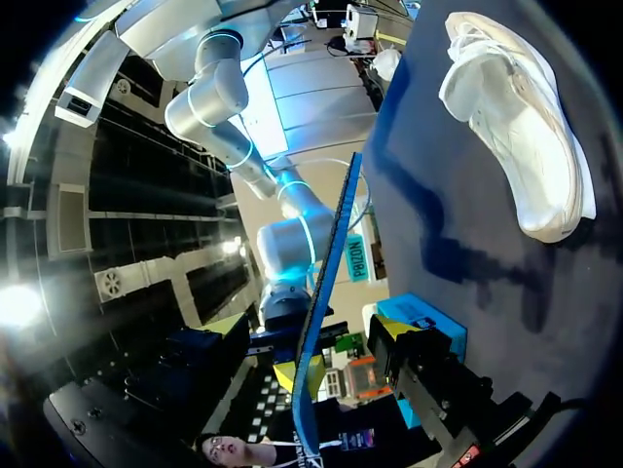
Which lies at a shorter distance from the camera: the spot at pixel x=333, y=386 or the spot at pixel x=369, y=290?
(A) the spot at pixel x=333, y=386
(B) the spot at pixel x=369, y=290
B

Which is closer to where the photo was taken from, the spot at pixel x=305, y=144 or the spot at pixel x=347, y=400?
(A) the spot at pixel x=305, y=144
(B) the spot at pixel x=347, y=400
A

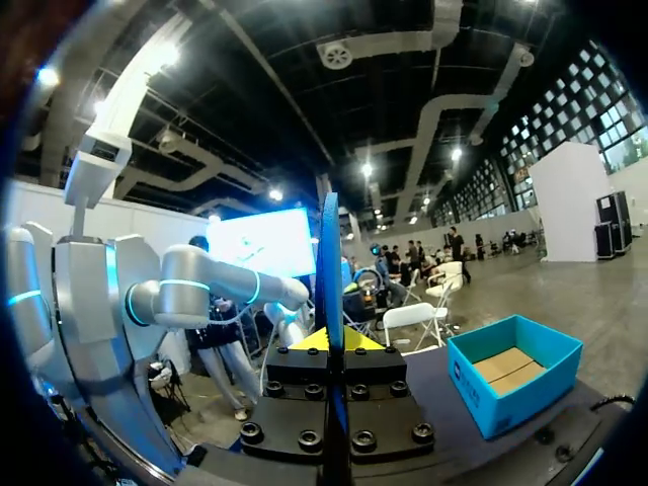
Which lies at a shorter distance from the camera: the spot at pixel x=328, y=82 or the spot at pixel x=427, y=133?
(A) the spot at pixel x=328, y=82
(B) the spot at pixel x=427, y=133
A

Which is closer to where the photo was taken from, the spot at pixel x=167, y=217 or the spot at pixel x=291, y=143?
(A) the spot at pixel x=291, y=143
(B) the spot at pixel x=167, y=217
B

